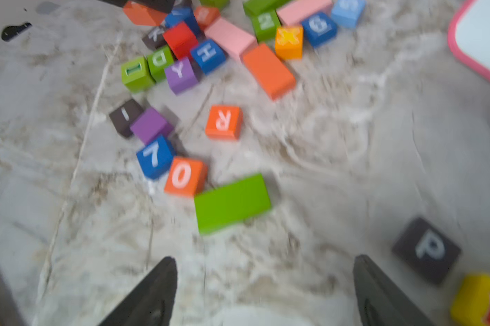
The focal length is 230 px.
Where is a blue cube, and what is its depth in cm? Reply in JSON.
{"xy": [347, 9], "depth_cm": 25.8}
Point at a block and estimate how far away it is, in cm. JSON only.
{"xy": [227, 205], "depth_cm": 18.7}
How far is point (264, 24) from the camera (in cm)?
26.8
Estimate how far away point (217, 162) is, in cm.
22.1
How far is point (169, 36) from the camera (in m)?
0.265
